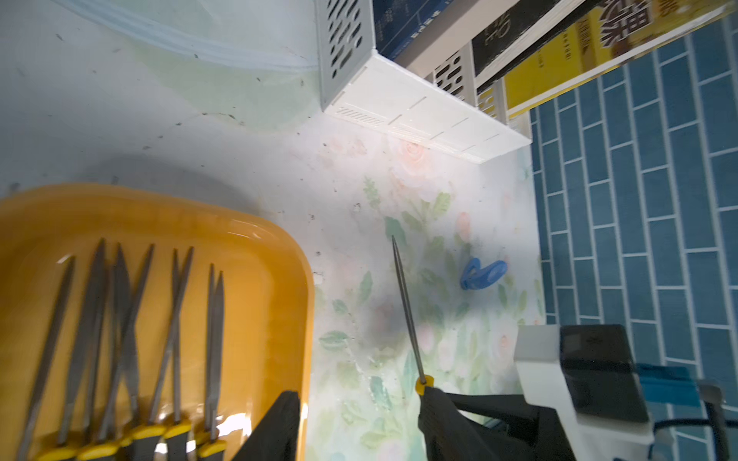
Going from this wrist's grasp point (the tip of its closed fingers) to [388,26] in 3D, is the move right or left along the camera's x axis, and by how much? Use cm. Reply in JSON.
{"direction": "right", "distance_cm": 2.5}

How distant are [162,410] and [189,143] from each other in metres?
0.190

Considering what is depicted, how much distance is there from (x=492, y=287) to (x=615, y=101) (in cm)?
51.3

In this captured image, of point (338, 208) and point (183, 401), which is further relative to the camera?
point (338, 208)

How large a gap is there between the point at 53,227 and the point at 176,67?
0.145 metres

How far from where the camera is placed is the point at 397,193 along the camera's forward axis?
352 mm

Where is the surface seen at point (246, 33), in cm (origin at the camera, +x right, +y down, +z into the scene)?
(-10.9, -19.2, 24.8)

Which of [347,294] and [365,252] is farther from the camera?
[365,252]

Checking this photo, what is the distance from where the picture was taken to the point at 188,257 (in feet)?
0.657

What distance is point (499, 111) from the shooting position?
37.3 cm

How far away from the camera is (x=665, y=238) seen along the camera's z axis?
20.51 inches

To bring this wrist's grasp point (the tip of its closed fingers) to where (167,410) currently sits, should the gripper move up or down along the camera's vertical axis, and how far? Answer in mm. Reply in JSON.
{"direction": "down", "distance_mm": 59}

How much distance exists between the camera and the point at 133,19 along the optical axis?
198 mm

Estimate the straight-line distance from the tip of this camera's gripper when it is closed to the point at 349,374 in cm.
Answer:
20.0

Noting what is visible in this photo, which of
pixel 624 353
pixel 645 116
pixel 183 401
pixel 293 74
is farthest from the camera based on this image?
pixel 645 116

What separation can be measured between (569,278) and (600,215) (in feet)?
0.501

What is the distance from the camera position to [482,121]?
33.8 cm

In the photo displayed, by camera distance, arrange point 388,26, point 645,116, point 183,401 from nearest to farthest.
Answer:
point 183,401, point 388,26, point 645,116

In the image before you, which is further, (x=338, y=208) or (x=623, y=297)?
(x=623, y=297)

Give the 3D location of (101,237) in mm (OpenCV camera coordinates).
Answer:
(-172, -7, 172)

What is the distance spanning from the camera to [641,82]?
0.554 m

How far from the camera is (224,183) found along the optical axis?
224 millimetres

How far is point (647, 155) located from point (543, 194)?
193 mm

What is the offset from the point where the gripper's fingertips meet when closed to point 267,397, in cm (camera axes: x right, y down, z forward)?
(-8.0, 7.0, 12.7)

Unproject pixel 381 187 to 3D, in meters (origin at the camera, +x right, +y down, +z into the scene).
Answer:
(0.026, -0.072, 0.334)

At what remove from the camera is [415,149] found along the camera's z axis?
1.255ft

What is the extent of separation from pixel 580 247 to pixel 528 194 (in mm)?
174
